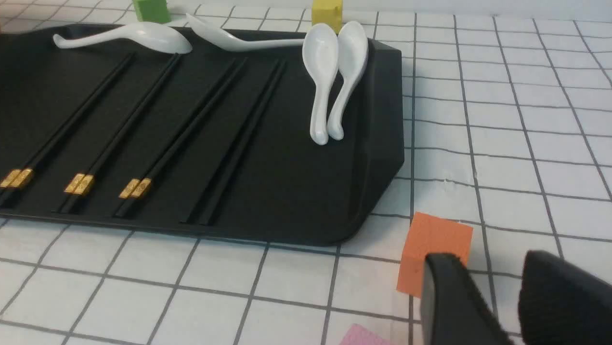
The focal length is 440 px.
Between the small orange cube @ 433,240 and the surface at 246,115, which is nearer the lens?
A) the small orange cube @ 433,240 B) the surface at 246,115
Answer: A
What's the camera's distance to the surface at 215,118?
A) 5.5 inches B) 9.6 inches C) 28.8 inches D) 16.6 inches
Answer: D
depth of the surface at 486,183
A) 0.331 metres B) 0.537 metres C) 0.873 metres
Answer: A
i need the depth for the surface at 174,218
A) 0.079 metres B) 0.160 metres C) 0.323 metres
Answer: C
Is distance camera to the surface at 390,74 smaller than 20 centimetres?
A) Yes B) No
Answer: B
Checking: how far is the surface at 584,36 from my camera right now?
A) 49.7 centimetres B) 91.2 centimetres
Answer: A
